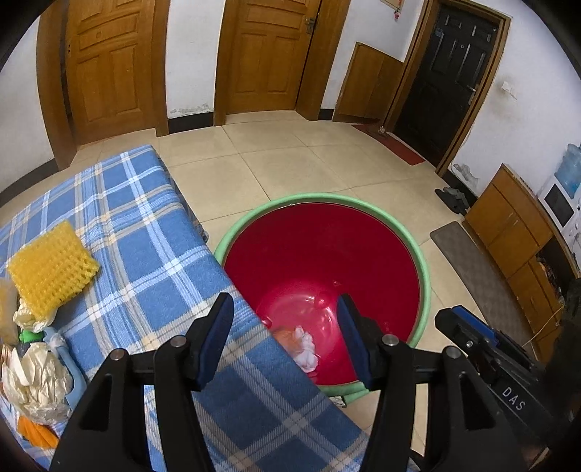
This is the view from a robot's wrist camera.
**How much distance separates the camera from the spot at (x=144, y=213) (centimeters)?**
Roughly 20 centimetres.

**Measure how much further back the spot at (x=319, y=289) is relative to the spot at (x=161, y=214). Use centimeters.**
Roughly 24 centimetres.

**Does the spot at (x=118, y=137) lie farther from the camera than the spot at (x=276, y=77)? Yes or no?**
No.

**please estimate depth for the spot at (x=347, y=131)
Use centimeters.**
Roughly 189 centimetres.

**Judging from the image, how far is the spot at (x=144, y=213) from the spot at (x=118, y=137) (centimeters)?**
Roughly 181 centimetres.

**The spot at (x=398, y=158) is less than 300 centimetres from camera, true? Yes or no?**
Yes.

